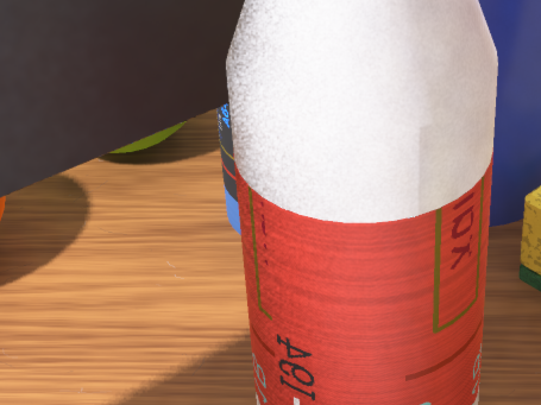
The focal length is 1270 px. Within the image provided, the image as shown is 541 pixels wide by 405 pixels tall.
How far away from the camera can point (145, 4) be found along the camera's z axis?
32.6 centimetres

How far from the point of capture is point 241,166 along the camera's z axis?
284mm

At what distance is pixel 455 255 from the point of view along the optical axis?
0.285 m

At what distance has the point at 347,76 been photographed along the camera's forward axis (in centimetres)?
25.3

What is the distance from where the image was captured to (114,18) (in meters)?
0.323

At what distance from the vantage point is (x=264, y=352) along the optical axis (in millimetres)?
314

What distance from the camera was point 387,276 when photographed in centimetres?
28.0

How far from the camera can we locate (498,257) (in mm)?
436
